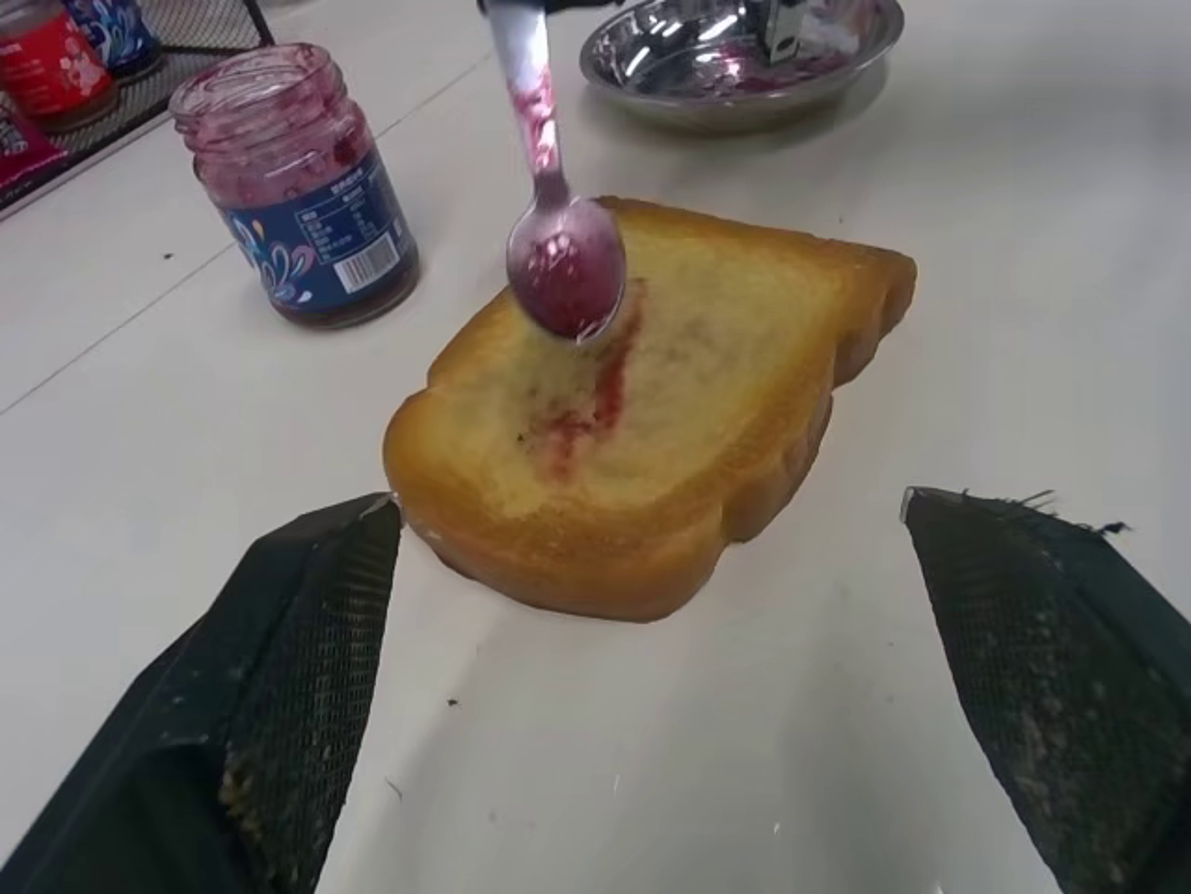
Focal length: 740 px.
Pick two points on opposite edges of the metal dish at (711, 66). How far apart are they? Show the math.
Actual size ≈ 12.5 cm
Endpoints: (581, 66), (869, 66)
Size in the image = 869 − 581 = 288 px
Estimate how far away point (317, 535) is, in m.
0.077
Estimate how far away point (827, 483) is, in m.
0.194
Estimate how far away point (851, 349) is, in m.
0.206
